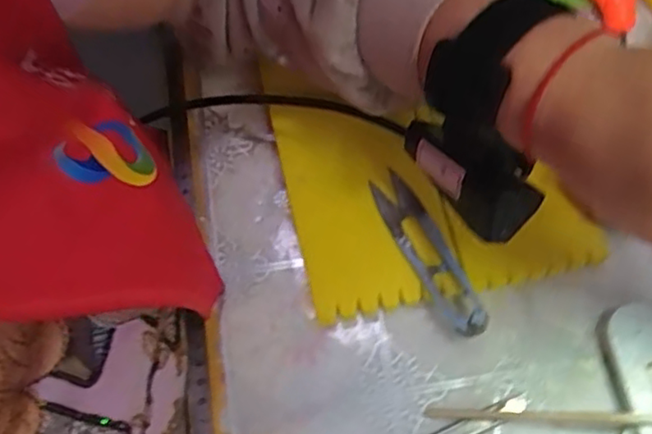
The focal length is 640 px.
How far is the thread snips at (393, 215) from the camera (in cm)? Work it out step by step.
Endpoints: (388, 170), (483, 332)
True span: about 10.0 cm
Span in the image = sqrt((483 - 388)^2 + (332 - 170)^2) = 188 px
Depth = focal length * true span / span in the image = 640 * 10.0 / 188 = 34.0 cm
